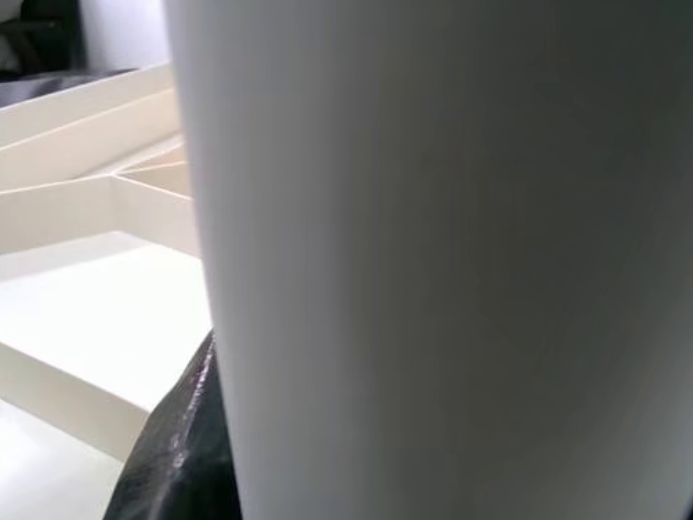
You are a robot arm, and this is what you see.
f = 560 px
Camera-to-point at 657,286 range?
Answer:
0.047 m
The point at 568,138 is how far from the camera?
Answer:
0.041 m
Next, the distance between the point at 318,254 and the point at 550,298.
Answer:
0.020 m
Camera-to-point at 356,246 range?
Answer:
0.046 m
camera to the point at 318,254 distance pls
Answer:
0.048 m
